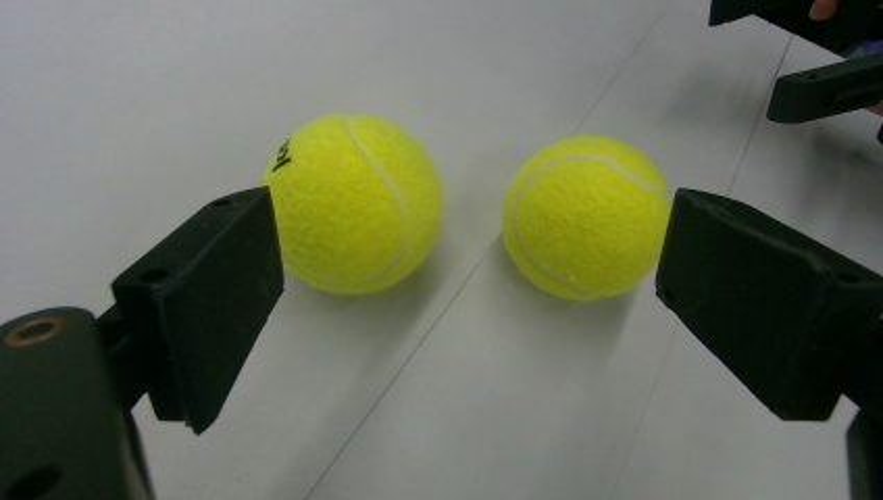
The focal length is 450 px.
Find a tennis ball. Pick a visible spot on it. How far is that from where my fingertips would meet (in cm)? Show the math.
Where the fingertips would meet: pixel (461, 230), depth ≈ 10.8 cm
Tennis ball: pixel (350, 178), depth ≈ 14.1 cm
Forward = object depth - fingertip depth = 14.1 - 10.8 = 3.3 cm
Right of the fingertips ≈ -3.3 cm
Down from the fingertips ≈ -1.8 cm
Total distance = √(forward² + right² + down²) = √(3.3² + (-3.3)² + (-1.8)²) = 5.0 cm
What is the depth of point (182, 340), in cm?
6.6
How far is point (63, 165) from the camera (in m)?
0.192
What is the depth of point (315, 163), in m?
0.142
